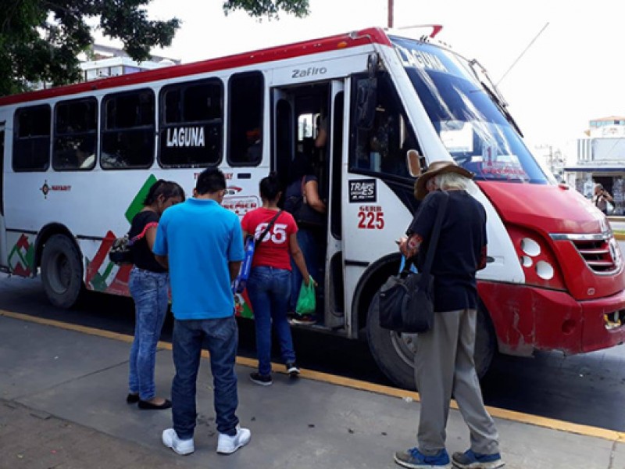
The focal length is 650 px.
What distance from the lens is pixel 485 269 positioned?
4.85 m

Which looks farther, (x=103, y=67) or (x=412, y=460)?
(x=103, y=67)

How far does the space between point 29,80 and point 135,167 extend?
250 inches

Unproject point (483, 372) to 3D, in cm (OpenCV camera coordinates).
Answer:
(133, 107, 502)

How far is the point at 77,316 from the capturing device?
27.8ft

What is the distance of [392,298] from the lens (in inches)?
153

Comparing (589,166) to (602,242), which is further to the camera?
(589,166)

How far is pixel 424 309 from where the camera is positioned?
368 centimetres

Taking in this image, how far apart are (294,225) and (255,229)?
326 mm

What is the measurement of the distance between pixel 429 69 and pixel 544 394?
116 inches

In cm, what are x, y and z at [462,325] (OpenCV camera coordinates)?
(89, 54, 382)

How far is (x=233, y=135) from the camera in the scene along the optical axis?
21.7 ft

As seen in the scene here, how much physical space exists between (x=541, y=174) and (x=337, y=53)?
2.03m

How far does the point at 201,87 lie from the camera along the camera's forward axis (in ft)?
22.6

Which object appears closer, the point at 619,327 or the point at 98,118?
the point at 619,327

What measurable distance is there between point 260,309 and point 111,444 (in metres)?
1.60

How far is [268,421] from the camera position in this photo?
460cm

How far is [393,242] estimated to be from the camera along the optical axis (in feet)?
17.5

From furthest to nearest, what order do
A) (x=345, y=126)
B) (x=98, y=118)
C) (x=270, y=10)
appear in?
(x=270, y=10) → (x=98, y=118) → (x=345, y=126)

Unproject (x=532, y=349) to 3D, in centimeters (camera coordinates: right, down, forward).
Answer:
(162, 84, 478)

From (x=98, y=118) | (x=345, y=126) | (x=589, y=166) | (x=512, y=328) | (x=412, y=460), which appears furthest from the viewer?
(x=589, y=166)

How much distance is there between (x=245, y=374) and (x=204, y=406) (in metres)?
0.79

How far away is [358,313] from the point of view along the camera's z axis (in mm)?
5688
